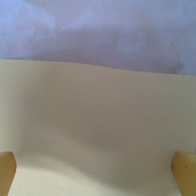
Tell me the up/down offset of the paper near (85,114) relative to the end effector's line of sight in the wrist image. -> About 0.022 metres up.
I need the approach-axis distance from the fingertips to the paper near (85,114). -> That'd be 0.016 metres.
